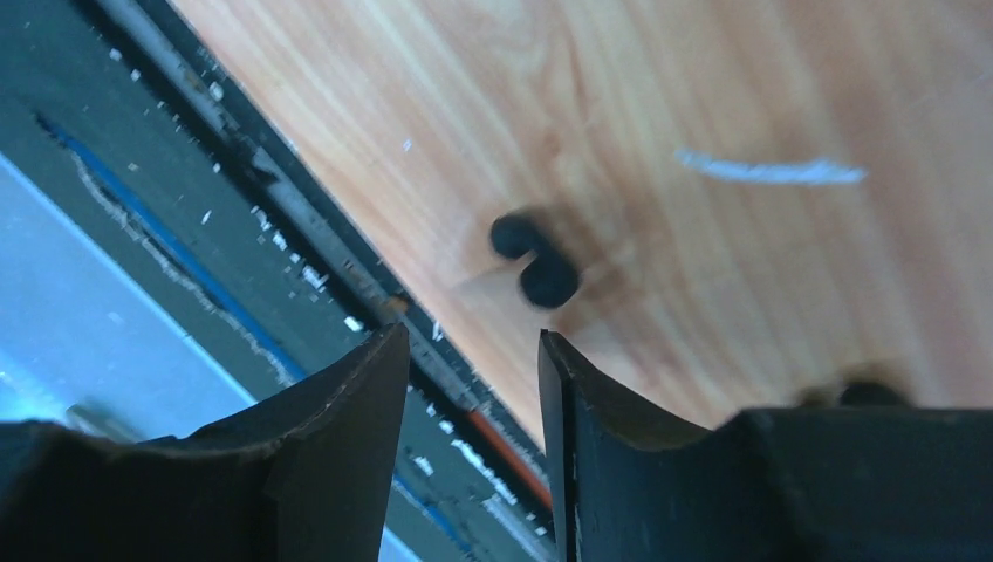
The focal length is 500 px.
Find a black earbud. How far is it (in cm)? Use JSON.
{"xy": [549, 275], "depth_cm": 13.8}
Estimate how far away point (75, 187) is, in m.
0.218
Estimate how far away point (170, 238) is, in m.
0.215
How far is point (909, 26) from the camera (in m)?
0.080
